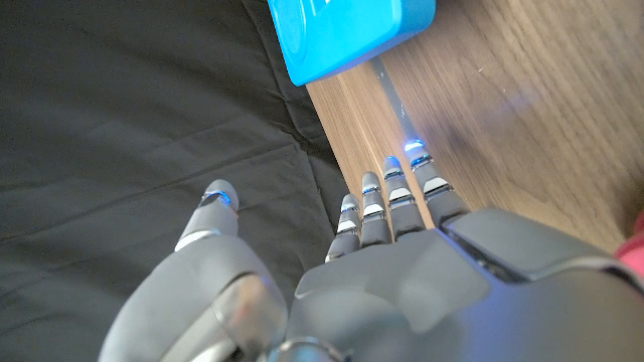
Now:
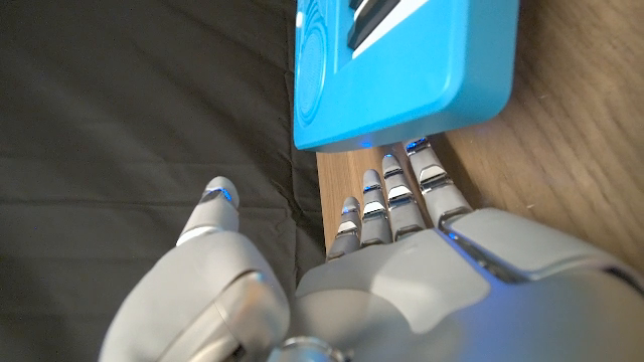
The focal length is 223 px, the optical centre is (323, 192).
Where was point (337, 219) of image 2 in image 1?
[342, 135]
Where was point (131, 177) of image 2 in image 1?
[153, 164]
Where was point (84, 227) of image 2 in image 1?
[140, 216]
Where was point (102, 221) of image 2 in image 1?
[151, 207]
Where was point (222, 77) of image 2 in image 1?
[183, 32]
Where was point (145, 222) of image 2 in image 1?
[184, 196]
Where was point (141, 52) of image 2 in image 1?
[92, 36]
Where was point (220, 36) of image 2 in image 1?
out of view
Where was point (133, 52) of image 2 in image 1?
[85, 39]
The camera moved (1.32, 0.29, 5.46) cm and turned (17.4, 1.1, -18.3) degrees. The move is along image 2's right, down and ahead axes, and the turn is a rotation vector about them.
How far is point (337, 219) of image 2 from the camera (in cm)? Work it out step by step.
Same point in image 1: (342, 135)
Lens distortion: small
With the camera's turn undone = (342, 135) rotated by (-17.4, -1.1, 18.3) degrees = (343, 211)
Shift in y = 211 - 219 = -8 px, too small to triangulate
Estimated depth: about 40.6 cm
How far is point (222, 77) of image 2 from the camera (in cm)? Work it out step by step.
Same point in image 1: (183, 32)
Lens distortion: small, but non-square pixels can throw off triangulation
Estimated depth: about 60.8 cm
